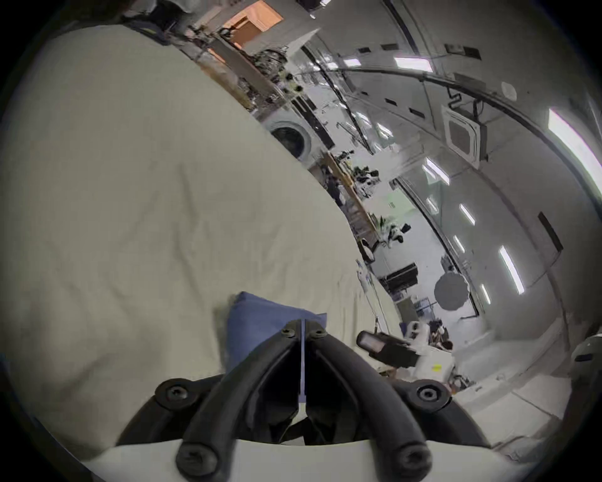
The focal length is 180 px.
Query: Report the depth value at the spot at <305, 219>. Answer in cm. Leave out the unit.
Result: 63.5
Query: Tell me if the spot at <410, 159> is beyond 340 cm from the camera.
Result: Yes
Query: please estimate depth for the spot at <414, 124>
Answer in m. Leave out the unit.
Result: 4.979
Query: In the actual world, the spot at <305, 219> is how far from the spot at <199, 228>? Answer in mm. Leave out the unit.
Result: 435
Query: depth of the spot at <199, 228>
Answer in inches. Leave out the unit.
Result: 9.3
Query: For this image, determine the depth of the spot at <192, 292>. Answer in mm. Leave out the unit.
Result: 188
